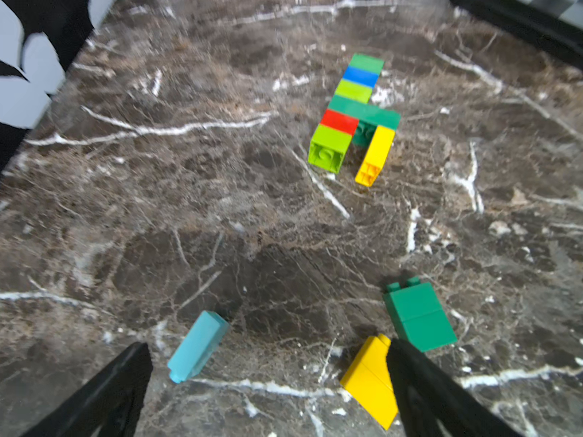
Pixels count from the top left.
- Please find the distance between the dark green brick and the gripper's fingertips. Report lengths in inches. Tell me briefly.
- approx 5.3in
